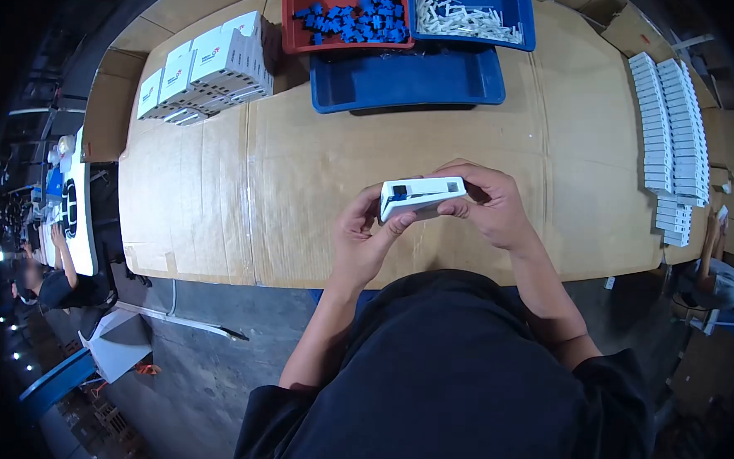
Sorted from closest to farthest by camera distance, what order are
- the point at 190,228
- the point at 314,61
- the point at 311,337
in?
the point at 311,337, the point at 314,61, the point at 190,228

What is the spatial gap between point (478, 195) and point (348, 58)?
1.189 ft

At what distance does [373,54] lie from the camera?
41.5 cm

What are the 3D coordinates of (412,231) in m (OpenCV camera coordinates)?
(0.085, 0.003, 0.469)

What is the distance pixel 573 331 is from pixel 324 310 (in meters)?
0.399

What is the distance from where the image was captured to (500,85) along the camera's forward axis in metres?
0.368

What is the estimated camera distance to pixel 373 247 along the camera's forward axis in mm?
288

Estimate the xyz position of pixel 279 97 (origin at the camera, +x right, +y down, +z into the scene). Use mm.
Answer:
(-183, -274, 458)

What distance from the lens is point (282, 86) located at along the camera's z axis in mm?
452

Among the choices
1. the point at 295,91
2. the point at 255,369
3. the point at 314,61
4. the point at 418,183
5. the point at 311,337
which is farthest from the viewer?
the point at 255,369

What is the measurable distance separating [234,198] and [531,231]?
0.543 metres

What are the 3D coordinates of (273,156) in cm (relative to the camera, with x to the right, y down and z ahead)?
(-18.7, -14.8, 47.5)

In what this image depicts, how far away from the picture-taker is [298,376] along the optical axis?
0.350 m

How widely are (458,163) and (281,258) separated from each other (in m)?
0.391

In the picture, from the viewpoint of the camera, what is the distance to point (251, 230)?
1.649ft

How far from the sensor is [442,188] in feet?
0.832

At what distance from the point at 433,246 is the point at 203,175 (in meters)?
0.530

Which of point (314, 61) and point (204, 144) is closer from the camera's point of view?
point (314, 61)

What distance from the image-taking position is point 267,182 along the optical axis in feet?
1.590

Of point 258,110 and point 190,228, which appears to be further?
point 190,228

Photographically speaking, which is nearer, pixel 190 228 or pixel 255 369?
pixel 190 228

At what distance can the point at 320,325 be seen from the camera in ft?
1.116

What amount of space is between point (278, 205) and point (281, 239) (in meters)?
0.069
